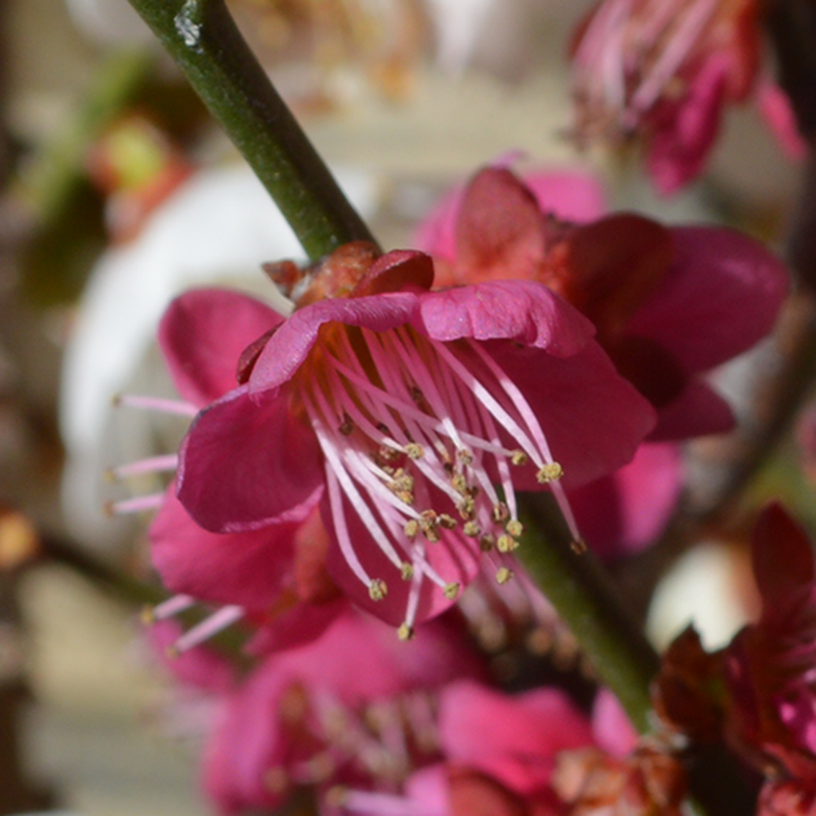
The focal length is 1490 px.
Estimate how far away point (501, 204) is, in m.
0.08
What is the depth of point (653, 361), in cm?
8.1
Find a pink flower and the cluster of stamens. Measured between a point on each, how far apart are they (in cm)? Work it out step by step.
Pink flower: pixel (410, 425), depth: about 8.1 cm
Cluster of stamens: pixel (423, 451), depth: about 7.8 cm
Gap across the image: about 0.1 cm
Depth gap = 8.1 - 7.8 = 0.3 cm
Distance = sqrt(gap across the image^2 + depth gap^2) = sqrt(0.1^2 + 0.3^2) = 0.3 cm
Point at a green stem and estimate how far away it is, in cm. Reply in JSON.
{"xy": [591, 611], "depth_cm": 8.0}
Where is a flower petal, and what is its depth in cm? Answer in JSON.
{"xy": [505, 315], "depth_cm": 6.9}
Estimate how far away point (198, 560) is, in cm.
7.8
